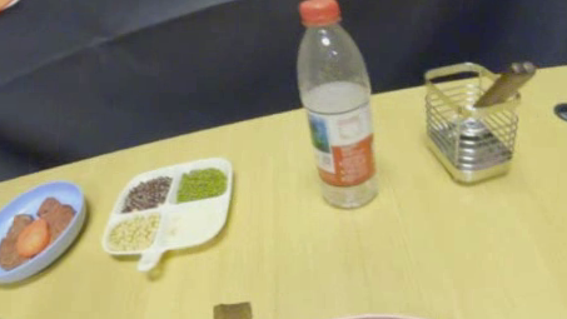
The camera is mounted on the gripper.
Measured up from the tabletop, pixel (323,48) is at 19.6 centimetres.
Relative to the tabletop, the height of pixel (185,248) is 0.0 centimetres.
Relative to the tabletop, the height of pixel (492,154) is 3.4 centimetres.
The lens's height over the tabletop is 29.8 centimetres.
